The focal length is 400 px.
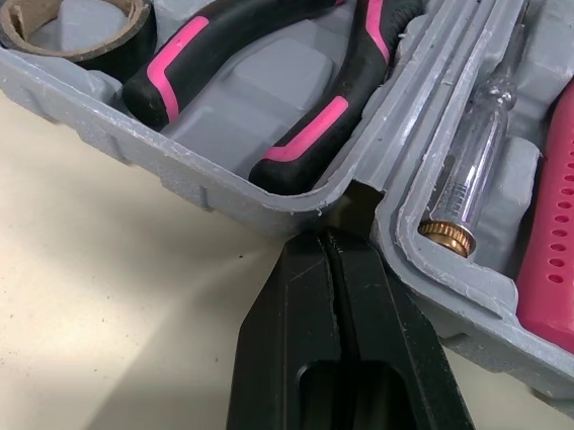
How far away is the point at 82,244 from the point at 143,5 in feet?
0.24

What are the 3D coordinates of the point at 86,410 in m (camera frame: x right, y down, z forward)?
(-0.041, 0.040, 0.081)

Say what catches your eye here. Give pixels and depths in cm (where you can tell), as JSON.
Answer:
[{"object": "pliers", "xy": [262, 29], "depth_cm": 12.4}, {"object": "tape roll", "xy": [72, 8], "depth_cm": 11.5}, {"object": "clear tester screwdriver", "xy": [472, 172]}, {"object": "grey tool case", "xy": [121, 137], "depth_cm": 9.3}]

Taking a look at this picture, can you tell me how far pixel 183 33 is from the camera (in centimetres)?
10.9

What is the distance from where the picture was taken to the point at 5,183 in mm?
97

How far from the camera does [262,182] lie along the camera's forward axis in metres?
0.09

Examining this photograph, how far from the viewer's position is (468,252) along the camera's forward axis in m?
0.09

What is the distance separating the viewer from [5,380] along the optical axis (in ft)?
0.27

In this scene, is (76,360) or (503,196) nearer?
(76,360)

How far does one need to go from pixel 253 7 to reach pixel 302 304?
0.311ft

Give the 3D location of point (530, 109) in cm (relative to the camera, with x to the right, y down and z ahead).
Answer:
(8.2, -3.5, 13.3)

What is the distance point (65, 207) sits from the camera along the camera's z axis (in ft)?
0.32

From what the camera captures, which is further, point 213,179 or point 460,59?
point 460,59

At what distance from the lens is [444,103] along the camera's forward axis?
109mm

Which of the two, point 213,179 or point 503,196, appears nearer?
point 213,179

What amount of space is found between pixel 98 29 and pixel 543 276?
0.13 meters

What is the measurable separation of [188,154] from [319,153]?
0.03m

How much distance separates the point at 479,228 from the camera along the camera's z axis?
104 mm
